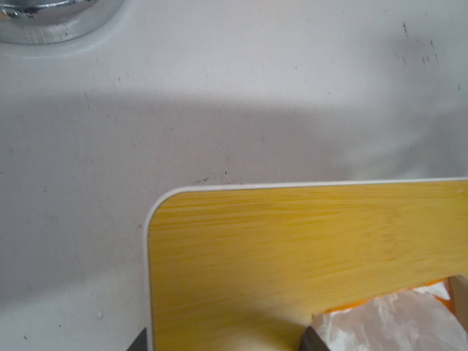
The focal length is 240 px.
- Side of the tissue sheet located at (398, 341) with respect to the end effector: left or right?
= right
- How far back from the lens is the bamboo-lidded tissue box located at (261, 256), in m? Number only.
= 0.088
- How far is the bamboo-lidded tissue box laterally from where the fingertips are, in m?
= 0.016 right
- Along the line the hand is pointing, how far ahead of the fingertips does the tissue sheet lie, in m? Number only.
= 0.006
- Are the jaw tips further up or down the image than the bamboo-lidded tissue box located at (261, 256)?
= down
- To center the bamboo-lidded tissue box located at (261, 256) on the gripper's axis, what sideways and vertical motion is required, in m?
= 0.016 right and 0.031 up
